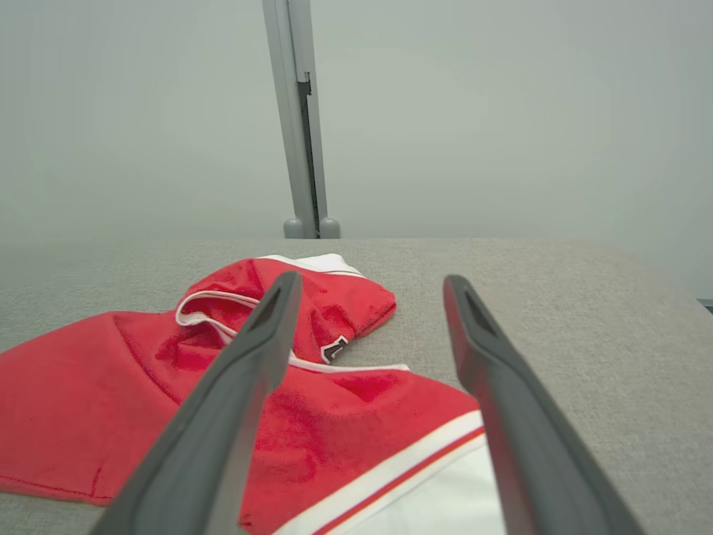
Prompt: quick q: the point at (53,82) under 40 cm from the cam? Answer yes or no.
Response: No

